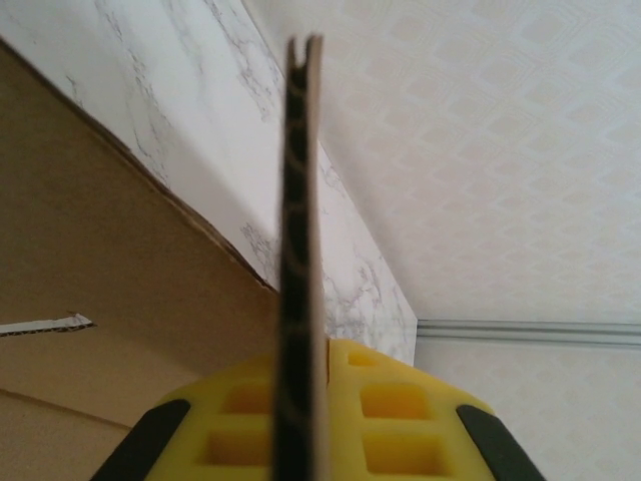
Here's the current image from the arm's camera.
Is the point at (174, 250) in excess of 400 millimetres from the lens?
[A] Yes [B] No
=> B
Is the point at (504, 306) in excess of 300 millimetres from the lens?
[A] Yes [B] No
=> A
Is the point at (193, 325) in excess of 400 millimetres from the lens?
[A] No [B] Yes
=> A
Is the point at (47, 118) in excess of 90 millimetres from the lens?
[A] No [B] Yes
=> B
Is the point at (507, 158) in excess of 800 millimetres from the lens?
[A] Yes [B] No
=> B
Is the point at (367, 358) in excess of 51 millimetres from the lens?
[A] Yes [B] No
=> A
